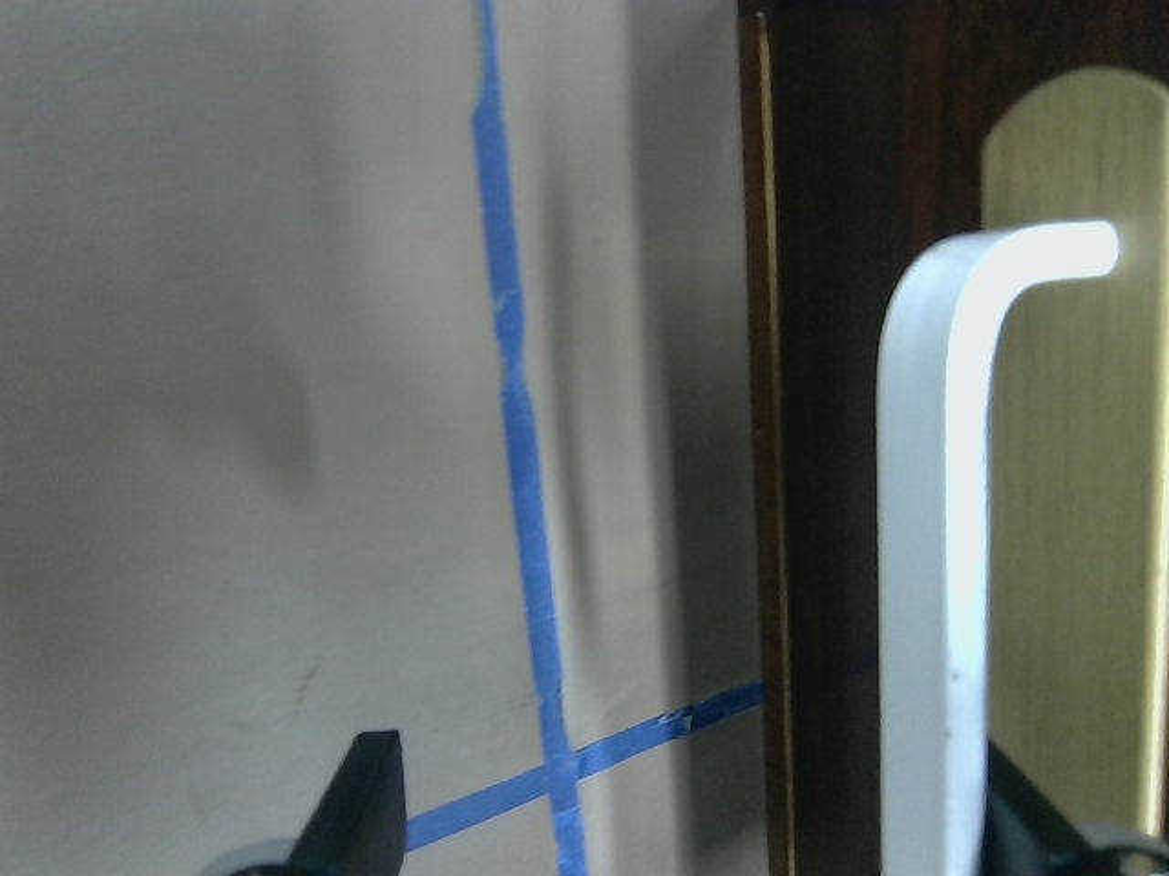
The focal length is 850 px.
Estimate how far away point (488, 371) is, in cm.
24.0
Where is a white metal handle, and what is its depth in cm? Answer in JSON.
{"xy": [956, 296], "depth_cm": 13.1}
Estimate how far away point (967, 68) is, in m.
0.193
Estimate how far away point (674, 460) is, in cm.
27.5
